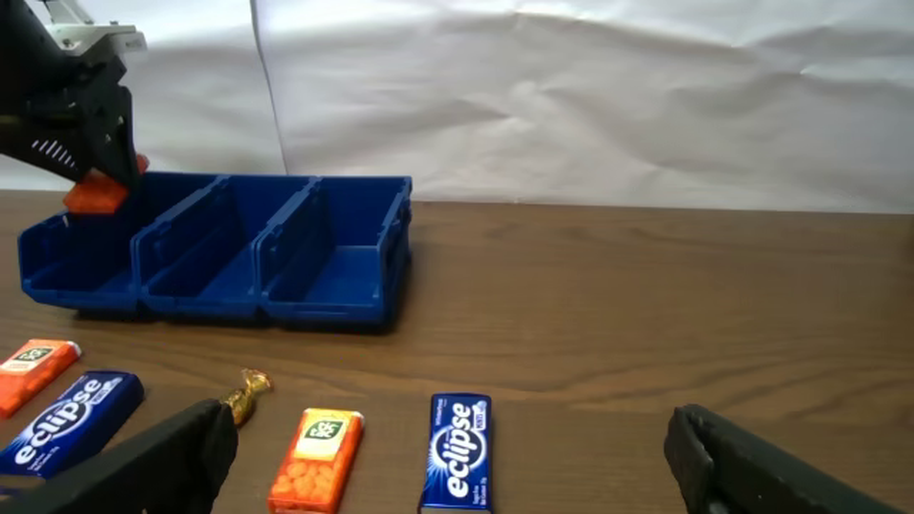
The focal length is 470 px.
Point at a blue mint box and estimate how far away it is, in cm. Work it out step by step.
Pixel: (459, 471)
Edges: (429, 453), (490, 453)
Size in pixels = 490 - 429 = 61 px
Real size ≈ 3.4 cm
Depth = focal length * real size / size in pixels = 470 * 3.4 / 61 = 26.2 cm
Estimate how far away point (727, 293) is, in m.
0.44
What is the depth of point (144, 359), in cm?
36.4
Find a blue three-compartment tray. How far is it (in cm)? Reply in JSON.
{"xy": [230, 247], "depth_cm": 48.7}
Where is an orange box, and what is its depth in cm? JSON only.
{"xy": [309, 484], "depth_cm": 25.3}
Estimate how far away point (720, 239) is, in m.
0.53
